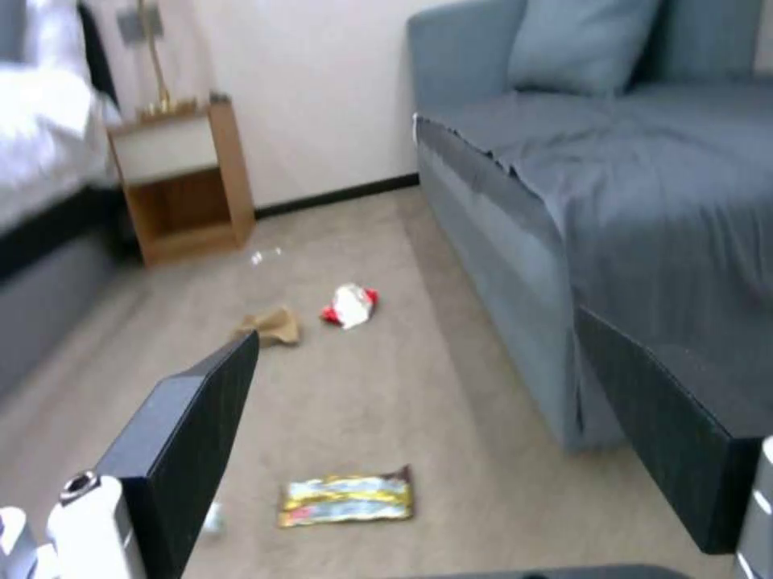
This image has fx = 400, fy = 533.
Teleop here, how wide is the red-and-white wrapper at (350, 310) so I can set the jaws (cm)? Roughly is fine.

10

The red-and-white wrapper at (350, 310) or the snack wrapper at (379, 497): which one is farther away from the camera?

red-and-white wrapper

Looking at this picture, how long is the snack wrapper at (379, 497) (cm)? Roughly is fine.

20

